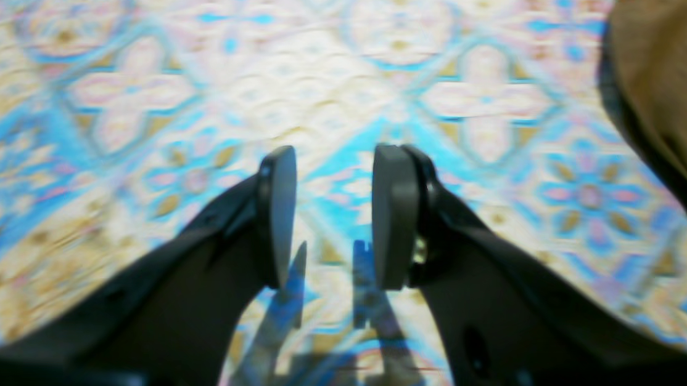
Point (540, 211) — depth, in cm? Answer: about 21.2 centimeters
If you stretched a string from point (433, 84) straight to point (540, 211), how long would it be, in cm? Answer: about 11.2 centimeters
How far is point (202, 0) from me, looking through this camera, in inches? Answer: about 10.4 inches
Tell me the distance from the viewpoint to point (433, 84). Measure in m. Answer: about 0.241 meters
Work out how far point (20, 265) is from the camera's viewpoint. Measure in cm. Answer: about 20.4 centimeters
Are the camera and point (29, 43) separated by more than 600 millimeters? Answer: nope
